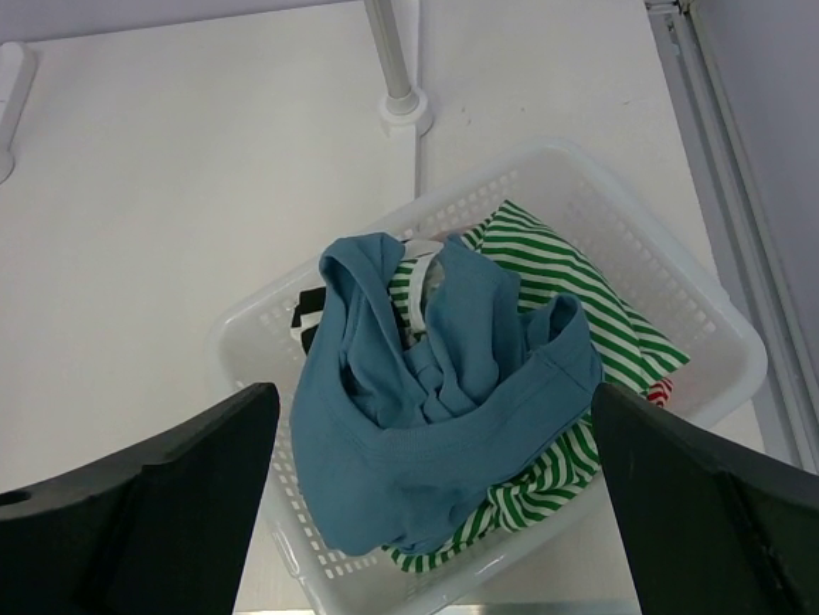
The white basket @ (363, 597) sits 27.8 cm from the gripper's fingertips.
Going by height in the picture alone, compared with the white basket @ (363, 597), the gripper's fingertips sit higher.
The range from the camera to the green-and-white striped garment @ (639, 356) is 35.6 cm.
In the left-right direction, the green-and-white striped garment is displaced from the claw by 13.1 cm right.
